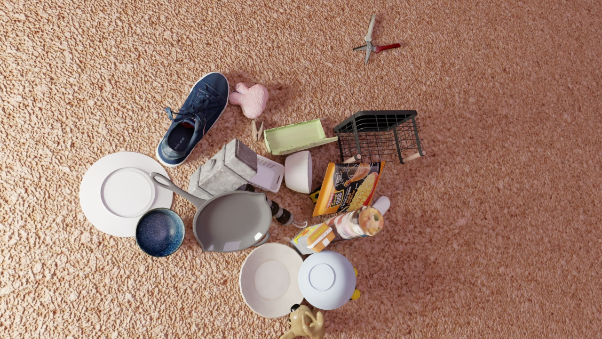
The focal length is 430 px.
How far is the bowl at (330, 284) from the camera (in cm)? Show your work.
Edges: (326, 250), (326, 310)
Physical span ≈ 14.8 cm
Span in the image = 310 − 250 = 60 px
Depth = focal length × physical span / span in the image = 430 × 14.8 / 60 = 106.1 cm
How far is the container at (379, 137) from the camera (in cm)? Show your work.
Edges: (333, 130), (420, 130)
Physical span ≈ 25.4 cm
Span in the image = 420 − 333 = 87 px
Depth = focal length × physical span / span in the image = 430 × 25.4 / 87 = 125.5 cm
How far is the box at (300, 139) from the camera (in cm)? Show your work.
Edges: (268, 151), (337, 136)
Physical span ≈ 20.2 cm
Span in the image = √((337 − 268)² + (151 − 136)²) = 71 px
Depth = focal length × physical span / span in the image = 430 × 20.2 / 71 = 122.3 cm
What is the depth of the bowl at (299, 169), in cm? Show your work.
Edges: (302, 151), (302, 193)
Physical span ≈ 11.5 cm
Span in the image = 193 − 151 = 42 px
Depth = focal length × physical span / span in the image = 430 × 11.5 / 42 = 117.7 cm
